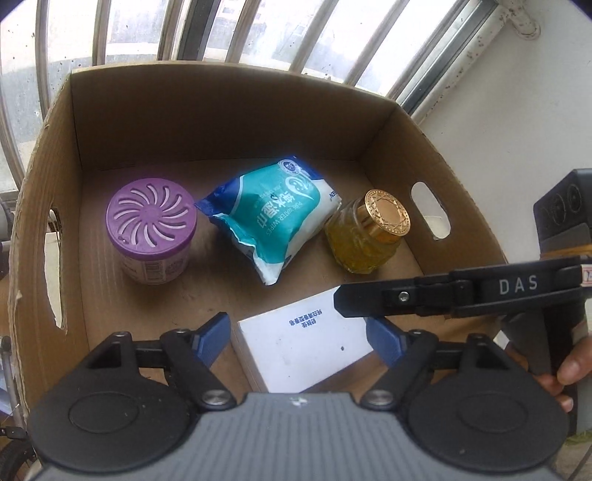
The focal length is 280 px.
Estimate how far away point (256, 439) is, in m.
0.049
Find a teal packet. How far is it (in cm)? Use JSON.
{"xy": [270, 209], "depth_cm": 20.6}
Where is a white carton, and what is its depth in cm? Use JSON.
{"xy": [286, 333], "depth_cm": 18.6}
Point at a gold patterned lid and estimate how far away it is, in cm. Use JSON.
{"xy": [381, 214], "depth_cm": 25.7}
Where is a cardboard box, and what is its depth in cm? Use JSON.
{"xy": [180, 131], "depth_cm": 25.6}
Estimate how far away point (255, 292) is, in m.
0.244
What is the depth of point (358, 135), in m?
0.369
